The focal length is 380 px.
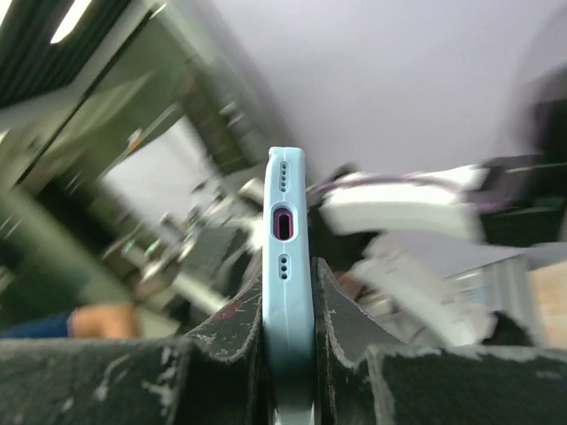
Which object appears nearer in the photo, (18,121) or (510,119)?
(510,119)

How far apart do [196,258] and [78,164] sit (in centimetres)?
458.3

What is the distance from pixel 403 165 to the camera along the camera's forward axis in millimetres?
737

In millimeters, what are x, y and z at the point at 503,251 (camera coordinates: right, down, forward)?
(464, 83, 773)

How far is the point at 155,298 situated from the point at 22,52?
90.72 inches

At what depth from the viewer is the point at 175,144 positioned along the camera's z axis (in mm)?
3821

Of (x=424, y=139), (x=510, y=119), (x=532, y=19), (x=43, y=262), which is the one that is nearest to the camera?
(x=532, y=19)

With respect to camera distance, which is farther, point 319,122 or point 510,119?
point 319,122

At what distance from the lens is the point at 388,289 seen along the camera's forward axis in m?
0.503

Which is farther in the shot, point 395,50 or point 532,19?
point 395,50

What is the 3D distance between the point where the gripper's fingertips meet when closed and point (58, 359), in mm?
118

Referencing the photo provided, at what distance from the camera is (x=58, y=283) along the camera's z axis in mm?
4938

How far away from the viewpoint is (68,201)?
5.098m

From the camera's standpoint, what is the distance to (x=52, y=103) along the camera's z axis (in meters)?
4.069

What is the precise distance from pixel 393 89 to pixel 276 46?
0.227 metres

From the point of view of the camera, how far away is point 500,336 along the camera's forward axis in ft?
1.597

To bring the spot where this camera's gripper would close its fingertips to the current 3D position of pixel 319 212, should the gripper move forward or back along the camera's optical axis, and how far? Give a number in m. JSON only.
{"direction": "forward", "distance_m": 0.324}

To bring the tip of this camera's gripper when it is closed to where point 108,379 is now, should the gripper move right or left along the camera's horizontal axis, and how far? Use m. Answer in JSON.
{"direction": "left", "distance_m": 0.020}

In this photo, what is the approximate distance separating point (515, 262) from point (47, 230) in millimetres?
5460

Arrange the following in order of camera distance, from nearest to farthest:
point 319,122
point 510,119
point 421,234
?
point 510,119, point 319,122, point 421,234

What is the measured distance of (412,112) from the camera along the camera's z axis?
0.676m

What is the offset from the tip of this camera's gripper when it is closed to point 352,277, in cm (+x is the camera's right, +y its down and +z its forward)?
(8.8, 6.7, 36.6)

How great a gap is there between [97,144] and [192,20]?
14.199ft

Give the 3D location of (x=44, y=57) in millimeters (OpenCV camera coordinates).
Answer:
(-2097, -1371, 3488)

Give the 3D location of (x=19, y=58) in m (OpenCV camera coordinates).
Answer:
(-2.157, -1.262, 3.261)

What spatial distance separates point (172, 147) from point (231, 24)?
127.70 inches

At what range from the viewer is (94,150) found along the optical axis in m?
4.609
